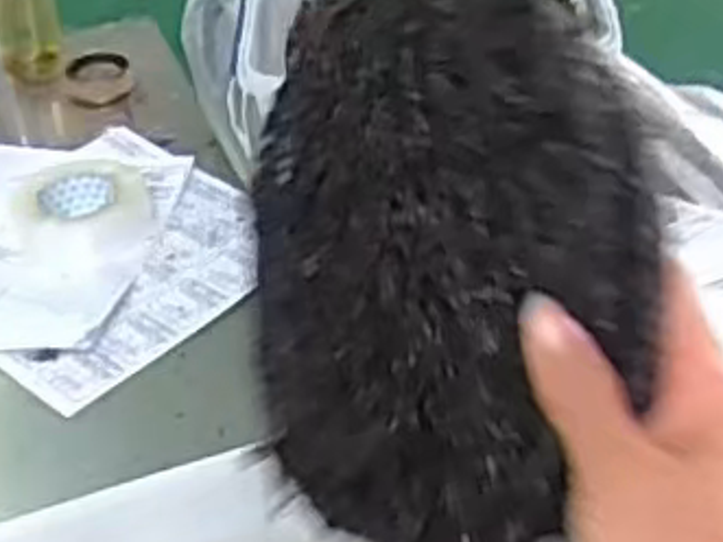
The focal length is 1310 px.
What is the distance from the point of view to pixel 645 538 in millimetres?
341

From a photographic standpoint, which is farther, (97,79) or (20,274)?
(97,79)

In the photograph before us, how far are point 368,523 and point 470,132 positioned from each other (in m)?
0.144

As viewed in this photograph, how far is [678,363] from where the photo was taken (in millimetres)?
379

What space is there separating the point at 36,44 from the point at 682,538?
1.316 m

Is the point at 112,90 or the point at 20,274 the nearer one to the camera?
the point at 20,274

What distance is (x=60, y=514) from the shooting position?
874mm

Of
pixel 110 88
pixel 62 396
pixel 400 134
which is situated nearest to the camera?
pixel 400 134

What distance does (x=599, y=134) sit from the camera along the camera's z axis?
38.6 centimetres

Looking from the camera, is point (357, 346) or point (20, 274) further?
point (20, 274)

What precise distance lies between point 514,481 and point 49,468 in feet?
2.342

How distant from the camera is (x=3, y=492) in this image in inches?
40.62

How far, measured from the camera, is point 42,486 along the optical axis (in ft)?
3.408

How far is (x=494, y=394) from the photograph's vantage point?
411 millimetres

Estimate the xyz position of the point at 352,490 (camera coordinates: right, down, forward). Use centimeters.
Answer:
(-0.3, 7.8, 46.8)

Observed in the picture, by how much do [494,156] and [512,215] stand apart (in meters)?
0.020

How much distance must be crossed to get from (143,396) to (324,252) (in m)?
0.640

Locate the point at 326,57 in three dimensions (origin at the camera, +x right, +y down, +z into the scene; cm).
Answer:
(-1.3, -8.1, 49.8)

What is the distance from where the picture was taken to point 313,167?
511mm

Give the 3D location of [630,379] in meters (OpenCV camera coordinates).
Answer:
(0.078, 0.031, 0.380)

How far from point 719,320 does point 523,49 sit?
1.639 feet

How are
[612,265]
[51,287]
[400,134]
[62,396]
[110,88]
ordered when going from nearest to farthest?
[612,265] → [400,134] → [62,396] → [51,287] → [110,88]

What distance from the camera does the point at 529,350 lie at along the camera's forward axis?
0.389 meters
